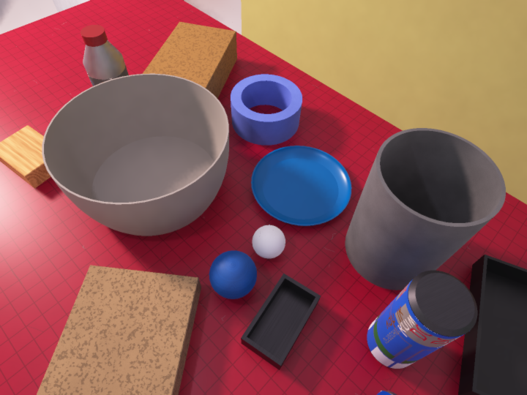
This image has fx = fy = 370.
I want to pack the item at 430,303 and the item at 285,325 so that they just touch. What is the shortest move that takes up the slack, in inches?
2.4 inches.
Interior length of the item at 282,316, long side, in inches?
3.0 inches.
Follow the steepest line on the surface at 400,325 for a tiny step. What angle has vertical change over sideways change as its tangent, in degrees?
90 deg.
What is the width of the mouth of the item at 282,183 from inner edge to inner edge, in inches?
5.2 inches.
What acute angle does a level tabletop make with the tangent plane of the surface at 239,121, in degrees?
90 deg.
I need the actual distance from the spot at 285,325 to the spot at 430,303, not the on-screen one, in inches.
6.5 inches.
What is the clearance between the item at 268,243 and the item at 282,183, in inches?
0.7 inches.
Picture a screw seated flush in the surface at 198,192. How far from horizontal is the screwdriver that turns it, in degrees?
3 deg.
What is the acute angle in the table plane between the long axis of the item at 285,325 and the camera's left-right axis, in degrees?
57 deg.
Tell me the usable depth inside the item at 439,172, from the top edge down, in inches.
5.9 inches.
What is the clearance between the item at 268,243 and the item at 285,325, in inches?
1.0 inches.
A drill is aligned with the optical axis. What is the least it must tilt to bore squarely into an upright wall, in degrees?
55 deg.
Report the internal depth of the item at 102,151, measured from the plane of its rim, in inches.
3.8 inches.
